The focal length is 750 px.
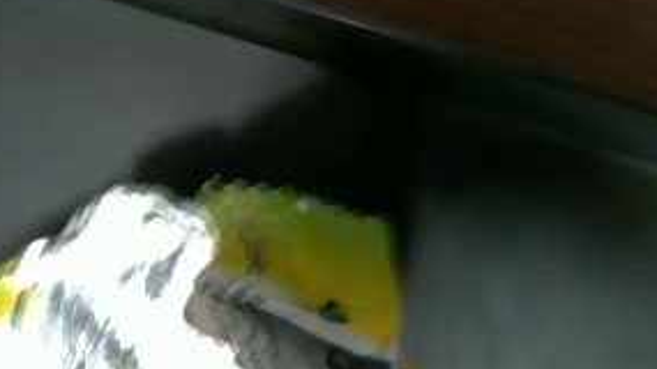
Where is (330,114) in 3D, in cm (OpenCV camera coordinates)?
(0.1, -1.2, 12.7)

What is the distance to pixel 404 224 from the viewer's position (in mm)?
128

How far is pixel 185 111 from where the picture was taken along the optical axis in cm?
13.0

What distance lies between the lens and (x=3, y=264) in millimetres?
140

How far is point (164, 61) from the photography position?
0.13 meters

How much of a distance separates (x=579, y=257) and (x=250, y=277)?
0.181 ft

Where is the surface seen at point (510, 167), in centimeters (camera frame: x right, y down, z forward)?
(3.1, -0.3, 12.4)

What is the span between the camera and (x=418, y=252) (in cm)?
12.9

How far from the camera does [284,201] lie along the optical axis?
4.93 inches

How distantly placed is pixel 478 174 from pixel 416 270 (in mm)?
20

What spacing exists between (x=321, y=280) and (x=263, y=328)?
12mm

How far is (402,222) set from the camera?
0.13m

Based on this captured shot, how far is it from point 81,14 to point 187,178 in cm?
3.3

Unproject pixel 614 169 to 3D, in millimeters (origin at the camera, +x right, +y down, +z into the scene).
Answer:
(48, -2, 121)

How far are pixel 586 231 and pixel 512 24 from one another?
37 millimetres

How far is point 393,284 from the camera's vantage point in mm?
125

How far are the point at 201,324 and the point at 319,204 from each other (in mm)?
28

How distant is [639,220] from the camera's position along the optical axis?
0.12 m
